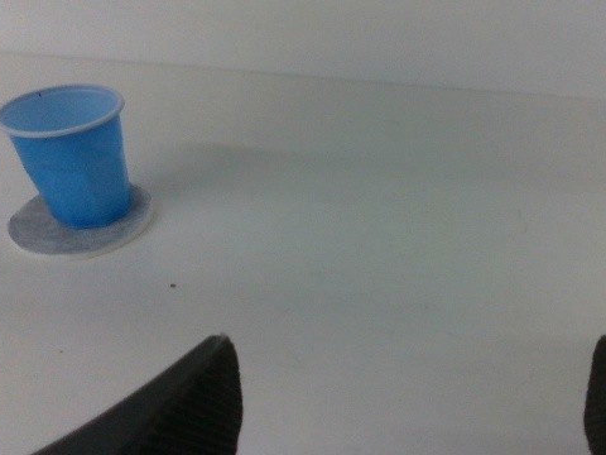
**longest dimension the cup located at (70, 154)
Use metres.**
0.09

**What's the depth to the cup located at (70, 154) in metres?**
0.34

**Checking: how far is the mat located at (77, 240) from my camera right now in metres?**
0.37

